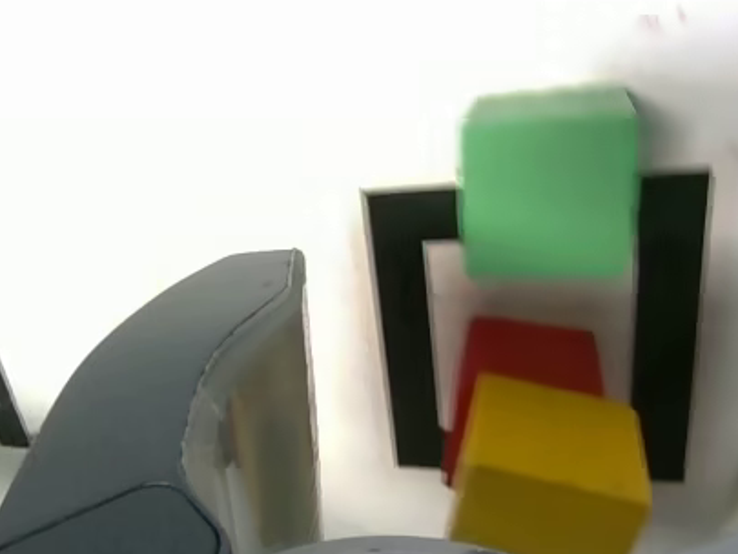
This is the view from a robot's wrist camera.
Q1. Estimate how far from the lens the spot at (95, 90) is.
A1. About 9 inches.

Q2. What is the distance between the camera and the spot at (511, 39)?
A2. About 8 inches from the camera.

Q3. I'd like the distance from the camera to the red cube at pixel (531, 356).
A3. It's about 8 inches away.

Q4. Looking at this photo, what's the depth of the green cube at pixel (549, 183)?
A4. 7 inches, roughly.

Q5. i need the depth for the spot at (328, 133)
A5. 9 inches, roughly.

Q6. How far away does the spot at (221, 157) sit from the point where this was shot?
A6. Estimated at 9 inches.

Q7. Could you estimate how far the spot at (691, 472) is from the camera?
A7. About 9 inches.

